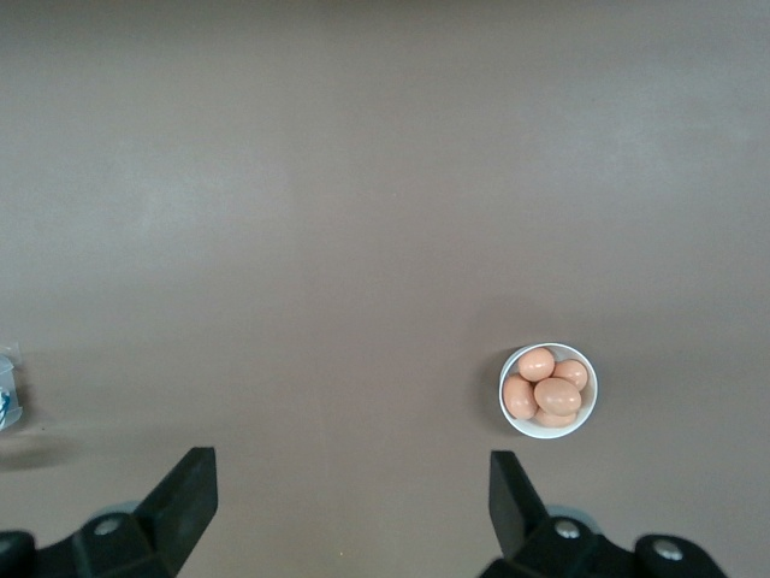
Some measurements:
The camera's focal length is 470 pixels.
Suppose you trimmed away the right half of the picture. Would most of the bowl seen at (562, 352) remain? no
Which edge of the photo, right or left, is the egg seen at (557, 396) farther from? left
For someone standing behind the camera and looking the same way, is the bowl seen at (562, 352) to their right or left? right
